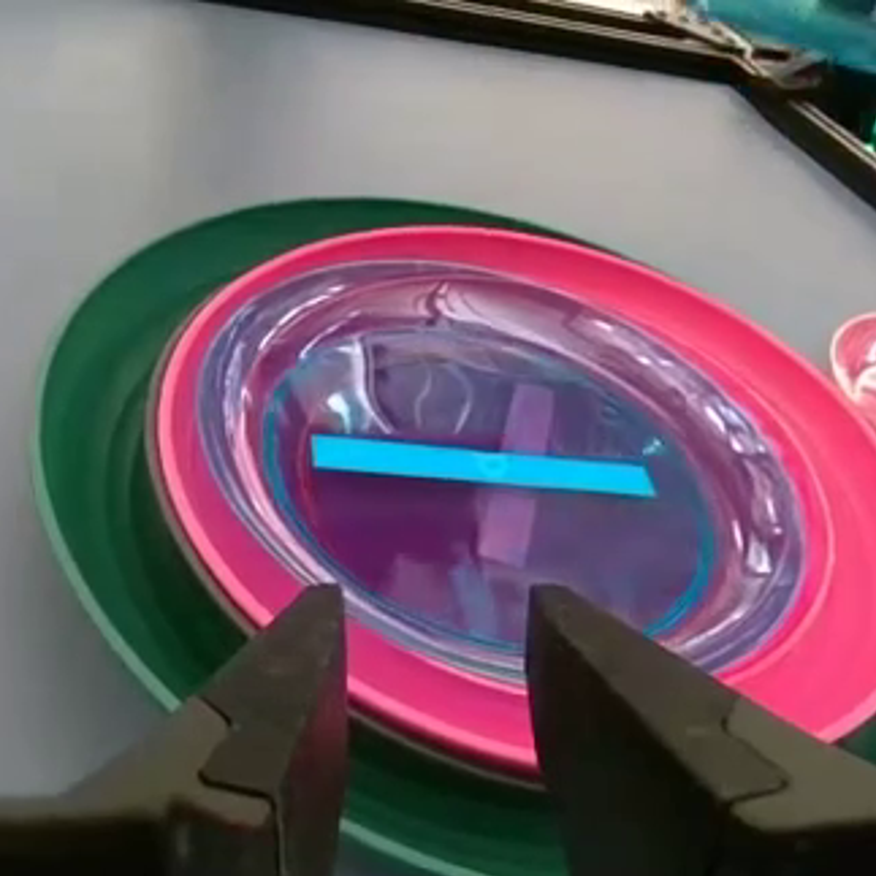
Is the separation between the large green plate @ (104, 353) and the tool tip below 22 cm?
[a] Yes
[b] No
[a] Yes
